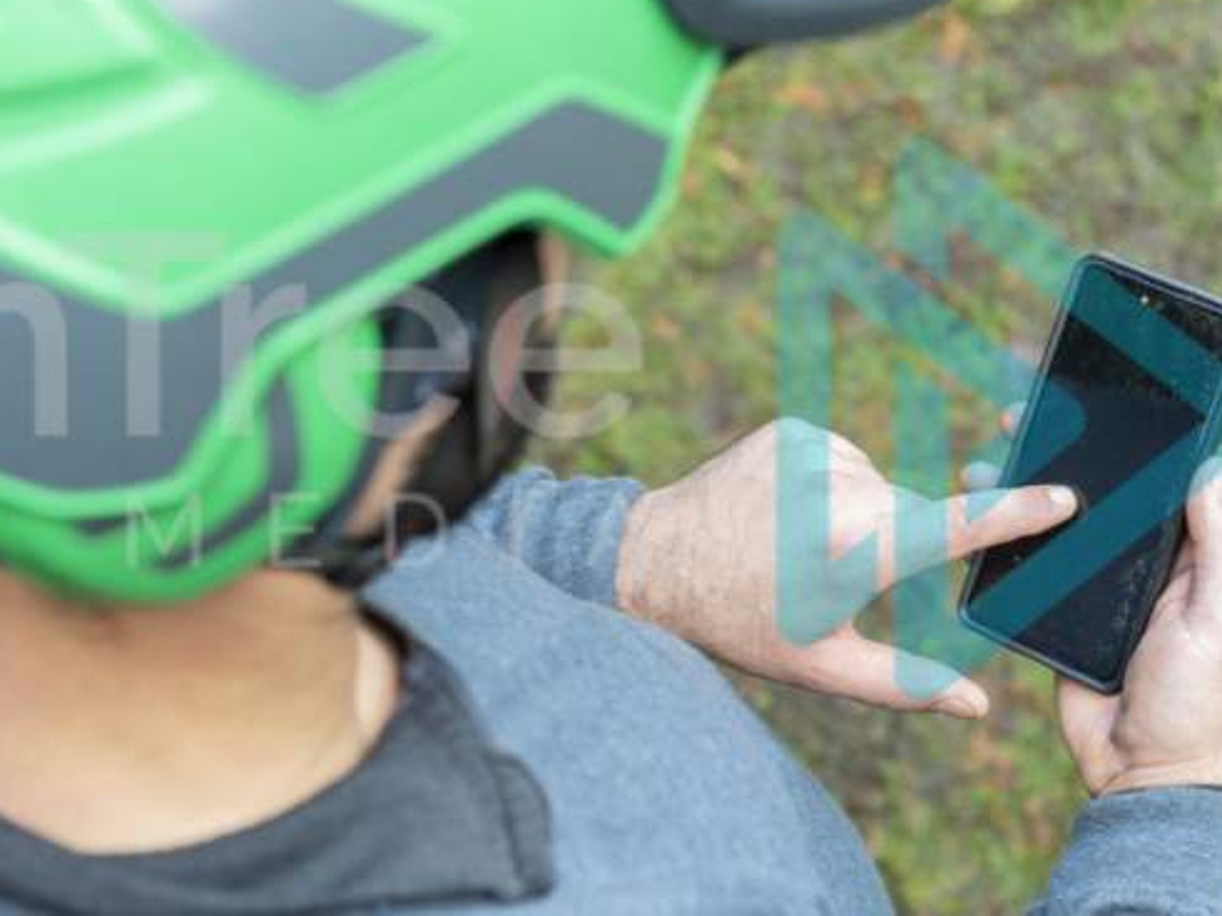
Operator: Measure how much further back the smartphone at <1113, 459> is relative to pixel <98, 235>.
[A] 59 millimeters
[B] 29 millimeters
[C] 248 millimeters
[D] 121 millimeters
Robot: [C] 248 millimeters
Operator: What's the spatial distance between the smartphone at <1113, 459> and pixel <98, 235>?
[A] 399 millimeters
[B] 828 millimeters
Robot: [A] 399 millimeters
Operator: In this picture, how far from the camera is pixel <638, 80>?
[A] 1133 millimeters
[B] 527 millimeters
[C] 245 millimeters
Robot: [B] 527 millimeters
